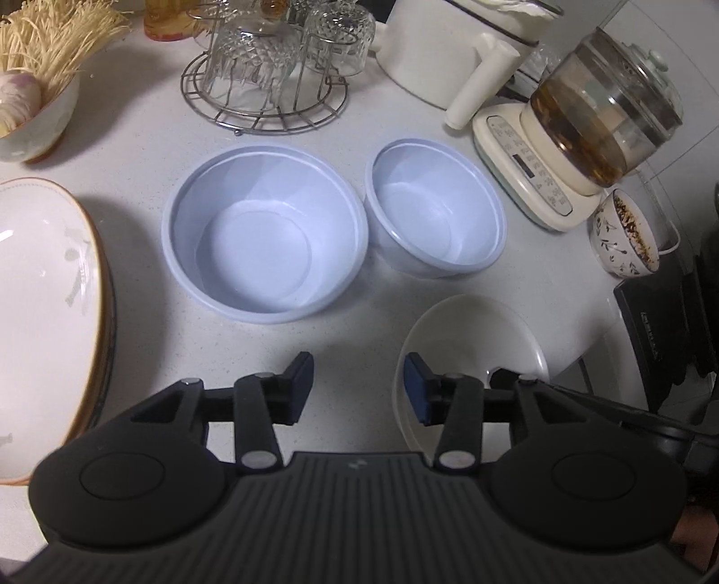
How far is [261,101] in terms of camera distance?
0.820ft

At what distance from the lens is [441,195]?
0.288 metres

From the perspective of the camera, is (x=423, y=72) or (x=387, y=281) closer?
(x=387, y=281)

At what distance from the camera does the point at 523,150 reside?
0.326 m

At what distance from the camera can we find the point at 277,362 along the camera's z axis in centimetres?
20.0

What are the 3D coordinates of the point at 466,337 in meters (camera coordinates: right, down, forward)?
(0.069, 0.036, 0.209)

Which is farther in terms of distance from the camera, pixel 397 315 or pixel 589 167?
pixel 589 167

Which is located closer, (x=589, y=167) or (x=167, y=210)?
(x=167, y=210)

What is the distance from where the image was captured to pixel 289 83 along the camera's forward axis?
0.247 m

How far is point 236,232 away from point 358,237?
0.287ft

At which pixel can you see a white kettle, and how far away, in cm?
(450, 50), 28.1 cm

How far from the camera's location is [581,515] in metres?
0.037

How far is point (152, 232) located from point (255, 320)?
0.115 m

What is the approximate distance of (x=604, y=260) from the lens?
1.141 ft

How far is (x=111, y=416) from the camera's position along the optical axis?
0.492 ft

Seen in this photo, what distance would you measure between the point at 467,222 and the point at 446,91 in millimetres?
174

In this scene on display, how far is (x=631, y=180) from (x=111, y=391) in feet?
3.048

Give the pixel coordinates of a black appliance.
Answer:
[665,333]

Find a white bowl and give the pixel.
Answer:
[468,342]

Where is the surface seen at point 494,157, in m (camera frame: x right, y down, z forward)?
(0.139, -0.128, 0.311)

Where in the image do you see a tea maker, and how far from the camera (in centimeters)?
(584,130), 27.9 centimeters
